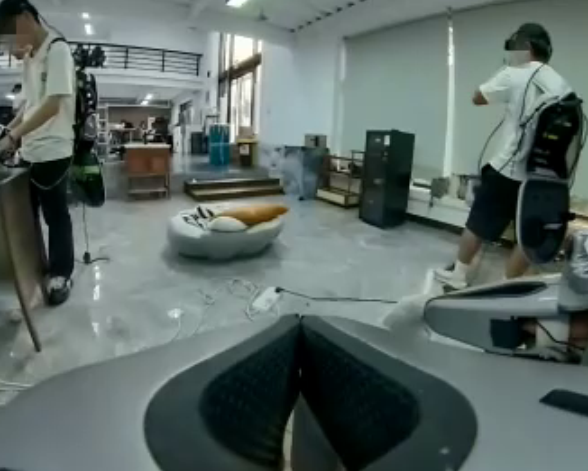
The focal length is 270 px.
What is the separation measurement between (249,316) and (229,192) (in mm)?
2716

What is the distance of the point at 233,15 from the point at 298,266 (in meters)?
3.857

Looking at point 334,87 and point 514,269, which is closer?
point 514,269

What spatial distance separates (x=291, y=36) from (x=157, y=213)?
3614 mm

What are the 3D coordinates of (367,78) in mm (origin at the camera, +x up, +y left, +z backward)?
(2176, -1039, -3349)

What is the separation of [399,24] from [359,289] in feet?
10.909

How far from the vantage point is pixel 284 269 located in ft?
6.340

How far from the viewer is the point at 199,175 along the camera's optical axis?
13.606 ft

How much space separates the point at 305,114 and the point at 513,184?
3.621 meters

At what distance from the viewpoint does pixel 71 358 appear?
0.964 metres

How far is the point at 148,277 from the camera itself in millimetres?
1670

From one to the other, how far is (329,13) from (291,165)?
94.09 inches

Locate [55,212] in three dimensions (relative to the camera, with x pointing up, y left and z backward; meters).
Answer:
(0.079, 1.296, -1.209)

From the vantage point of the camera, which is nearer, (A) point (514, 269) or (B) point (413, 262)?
(A) point (514, 269)

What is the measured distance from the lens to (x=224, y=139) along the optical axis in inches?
206.05

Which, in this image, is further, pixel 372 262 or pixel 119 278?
pixel 372 262

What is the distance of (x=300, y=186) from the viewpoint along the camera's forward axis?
394.3cm

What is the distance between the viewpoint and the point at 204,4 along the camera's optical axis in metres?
2.615

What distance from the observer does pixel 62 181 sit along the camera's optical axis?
118.3 centimetres

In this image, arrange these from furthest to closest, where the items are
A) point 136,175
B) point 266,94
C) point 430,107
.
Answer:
point 266,94, point 136,175, point 430,107

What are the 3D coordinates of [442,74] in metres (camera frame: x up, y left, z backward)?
(1.780, -1.722, -2.541)

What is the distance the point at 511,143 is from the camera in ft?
3.871

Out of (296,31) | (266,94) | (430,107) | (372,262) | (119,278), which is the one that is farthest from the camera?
(266,94)
